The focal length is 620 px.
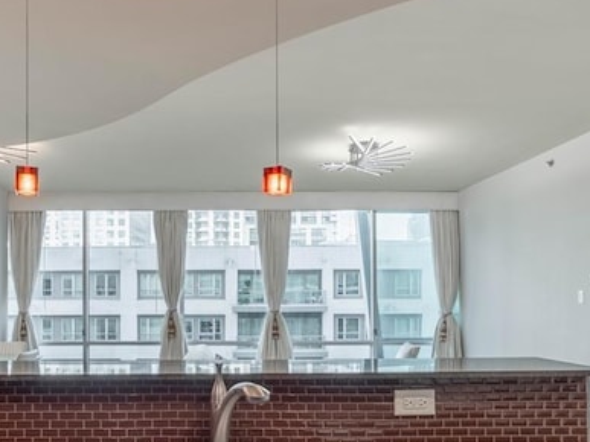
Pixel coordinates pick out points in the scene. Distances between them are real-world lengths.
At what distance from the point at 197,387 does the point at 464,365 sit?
2.76ft

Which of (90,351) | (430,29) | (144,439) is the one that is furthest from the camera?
(90,351)

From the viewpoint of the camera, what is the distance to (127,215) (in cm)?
797

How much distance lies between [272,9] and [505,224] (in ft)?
17.4

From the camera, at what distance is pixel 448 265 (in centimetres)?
820

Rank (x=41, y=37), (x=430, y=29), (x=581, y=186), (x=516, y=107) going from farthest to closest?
(x=581, y=186) → (x=516, y=107) → (x=430, y=29) → (x=41, y=37)

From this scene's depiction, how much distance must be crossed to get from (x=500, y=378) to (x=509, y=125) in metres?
3.64

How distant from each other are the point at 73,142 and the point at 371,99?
2.58 metres

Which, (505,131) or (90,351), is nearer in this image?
(505,131)

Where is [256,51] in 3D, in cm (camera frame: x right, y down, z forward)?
(-17, -73, 271)

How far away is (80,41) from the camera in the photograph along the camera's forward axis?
2.52 m

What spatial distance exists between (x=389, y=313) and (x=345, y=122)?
4.05 metres

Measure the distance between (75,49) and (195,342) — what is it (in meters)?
5.79

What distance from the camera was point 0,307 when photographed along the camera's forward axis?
23.9ft

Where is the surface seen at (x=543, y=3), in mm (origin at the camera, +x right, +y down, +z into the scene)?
(1081, -953, 2912)

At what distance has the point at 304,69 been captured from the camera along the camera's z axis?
3558 millimetres

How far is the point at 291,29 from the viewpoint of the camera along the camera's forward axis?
8.25 ft

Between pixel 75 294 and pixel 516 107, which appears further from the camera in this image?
pixel 75 294

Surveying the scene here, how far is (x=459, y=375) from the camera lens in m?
1.83

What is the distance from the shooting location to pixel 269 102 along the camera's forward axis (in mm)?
4186

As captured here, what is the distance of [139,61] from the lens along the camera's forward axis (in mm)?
2743

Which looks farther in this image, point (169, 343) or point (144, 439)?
point (169, 343)

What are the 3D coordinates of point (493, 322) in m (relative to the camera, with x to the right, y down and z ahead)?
(2.21, 1.15, 7.28)
